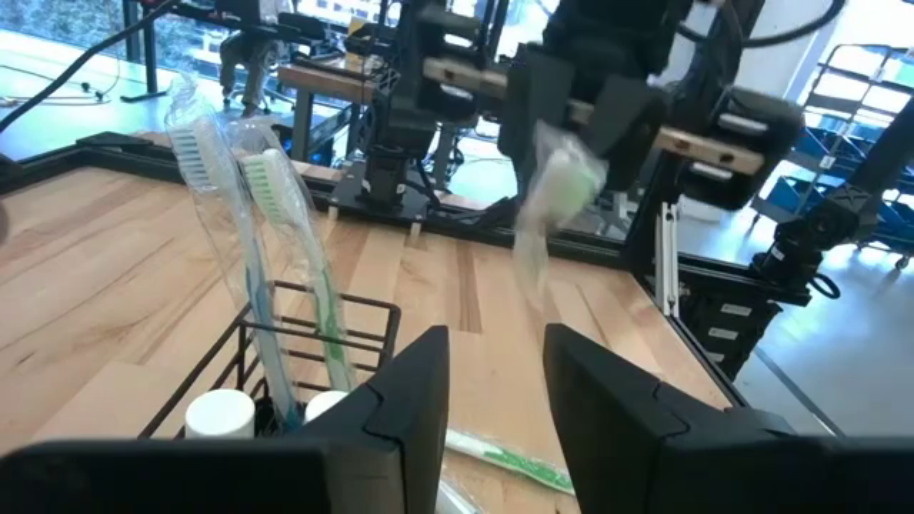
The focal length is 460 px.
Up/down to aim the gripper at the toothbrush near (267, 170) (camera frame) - up
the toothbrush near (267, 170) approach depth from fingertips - 7 centimetres
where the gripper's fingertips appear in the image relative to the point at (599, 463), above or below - above
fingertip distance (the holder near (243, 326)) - 15 centimetres
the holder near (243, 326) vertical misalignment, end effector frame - down: 4 centimetres
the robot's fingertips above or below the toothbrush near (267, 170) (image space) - below
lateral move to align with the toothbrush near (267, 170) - left: 8 centimetres
